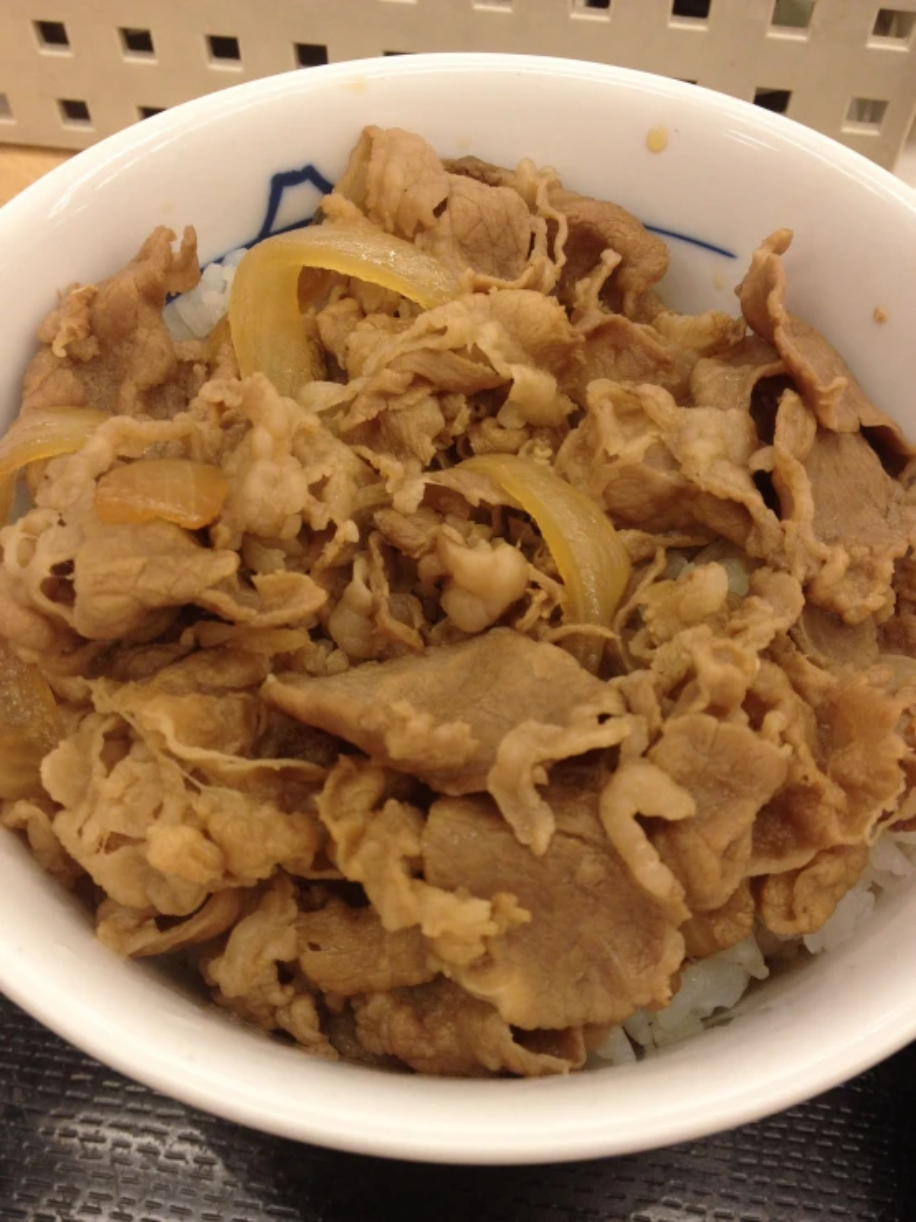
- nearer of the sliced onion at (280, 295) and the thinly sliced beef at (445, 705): the thinly sliced beef
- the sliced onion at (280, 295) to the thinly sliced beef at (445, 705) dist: 8.2 cm
